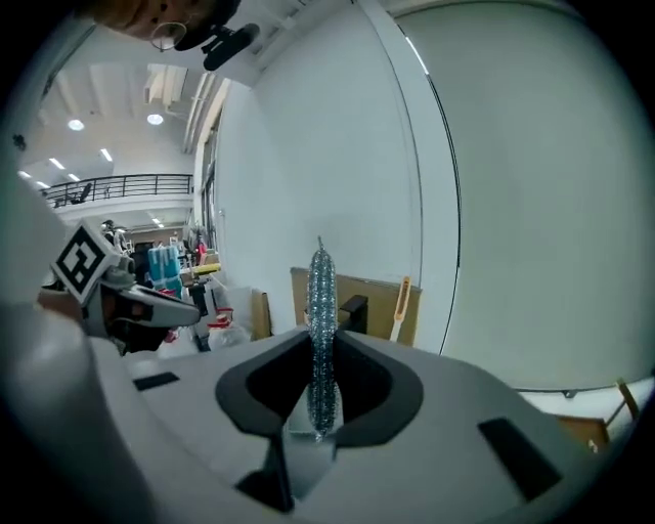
Need depth of the scrubber at pixel (320, 339) from the camera.
Approx. 9.6 centimeters.
Depth of the point at (250, 262) from the viewer?
Approx. 118.8 centimeters.
distance camera the point at (301, 189)
Approx. 70.2 centimeters.
Give me the range from the camera to the point at (213, 313).
Approx. 106.5 centimeters.
The point at (356, 213) is how far from the camera?
Approx. 53.2 centimeters.
Which one's further back, the point at (359, 131) or the point at (207, 268)?
The point at (207, 268).
Work out how far the point at (251, 234) is from the camera's viewpoint.
Approx. 111.7 centimeters.
